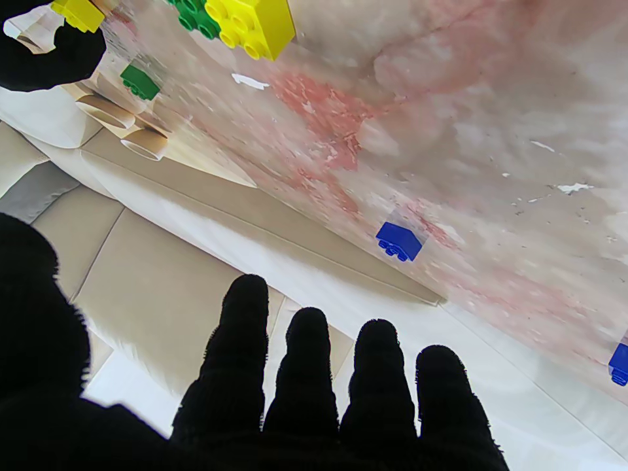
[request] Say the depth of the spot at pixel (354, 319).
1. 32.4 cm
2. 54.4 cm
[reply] 2
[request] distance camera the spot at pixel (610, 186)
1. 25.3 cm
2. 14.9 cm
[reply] 2
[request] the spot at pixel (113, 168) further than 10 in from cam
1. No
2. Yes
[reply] 2
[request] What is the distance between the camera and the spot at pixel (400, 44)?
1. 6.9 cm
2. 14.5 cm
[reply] 2
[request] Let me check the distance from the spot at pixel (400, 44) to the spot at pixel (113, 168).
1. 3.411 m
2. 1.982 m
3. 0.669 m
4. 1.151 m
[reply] 3
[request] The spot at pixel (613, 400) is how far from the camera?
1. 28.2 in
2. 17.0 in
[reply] 2
